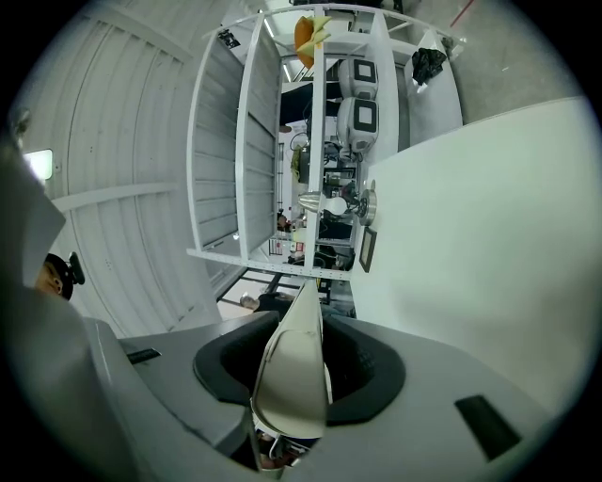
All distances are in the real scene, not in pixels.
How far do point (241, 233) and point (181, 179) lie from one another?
147.4cm

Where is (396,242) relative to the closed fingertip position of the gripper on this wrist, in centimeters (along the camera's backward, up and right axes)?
(-19.9, 5.1, 23.4)

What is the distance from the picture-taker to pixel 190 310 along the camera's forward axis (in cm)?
180.7

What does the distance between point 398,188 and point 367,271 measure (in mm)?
292

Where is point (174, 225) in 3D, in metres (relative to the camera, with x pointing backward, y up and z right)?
(-1.451, 0.208, -1.629)

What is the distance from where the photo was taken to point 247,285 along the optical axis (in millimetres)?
5464

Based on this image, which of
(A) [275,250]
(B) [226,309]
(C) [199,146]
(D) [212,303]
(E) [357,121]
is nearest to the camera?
(E) [357,121]

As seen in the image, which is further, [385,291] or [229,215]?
[229,215]

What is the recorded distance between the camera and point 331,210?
14.37 inches

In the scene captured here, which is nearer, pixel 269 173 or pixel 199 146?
pixel 199 146

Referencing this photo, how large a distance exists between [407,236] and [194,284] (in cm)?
250.4

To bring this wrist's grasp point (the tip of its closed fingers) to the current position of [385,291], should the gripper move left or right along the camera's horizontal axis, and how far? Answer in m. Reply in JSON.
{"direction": "right", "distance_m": 0.225}

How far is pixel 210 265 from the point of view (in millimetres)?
4344

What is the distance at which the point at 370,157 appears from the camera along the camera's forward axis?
32.41 inches

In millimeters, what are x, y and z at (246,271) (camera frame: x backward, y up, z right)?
(-6239, -1378, -2544)

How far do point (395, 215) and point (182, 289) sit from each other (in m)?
2.543

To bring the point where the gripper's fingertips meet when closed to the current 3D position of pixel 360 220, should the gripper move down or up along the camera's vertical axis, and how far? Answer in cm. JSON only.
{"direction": "up", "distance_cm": 13.9}

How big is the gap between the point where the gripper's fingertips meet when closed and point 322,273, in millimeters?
720

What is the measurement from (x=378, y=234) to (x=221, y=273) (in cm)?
574.4

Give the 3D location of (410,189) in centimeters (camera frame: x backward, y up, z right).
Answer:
(-25.0, 11.1, 23.1)

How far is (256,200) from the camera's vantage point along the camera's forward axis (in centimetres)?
95.9

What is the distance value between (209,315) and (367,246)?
267.6cm

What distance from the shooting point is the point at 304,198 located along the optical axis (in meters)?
0.356

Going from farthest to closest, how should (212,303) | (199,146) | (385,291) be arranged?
(212,303) > (199,146) > (385,291)

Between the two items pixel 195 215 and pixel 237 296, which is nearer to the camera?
pixel 195 215

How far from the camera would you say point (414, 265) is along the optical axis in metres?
0.227

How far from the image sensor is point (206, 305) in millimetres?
1938
